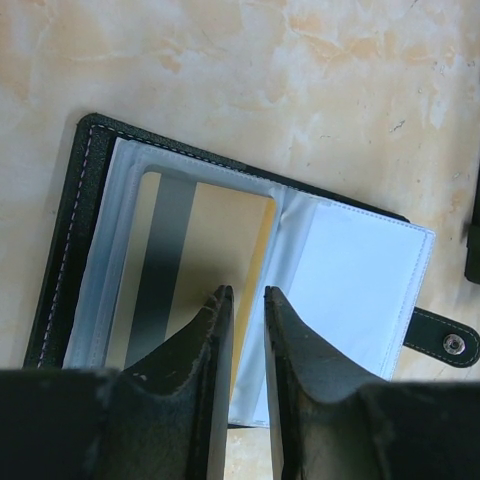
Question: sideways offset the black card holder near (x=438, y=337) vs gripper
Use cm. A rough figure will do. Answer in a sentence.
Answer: The left-right offset of the black card holder near (x=438, y=337) with respect to the end effector is 9 centimeters right.

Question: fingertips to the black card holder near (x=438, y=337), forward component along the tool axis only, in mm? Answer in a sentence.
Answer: The approach-axis offset between the TCP and the black card holder near (x=438, y=337) is 19 millimeters.

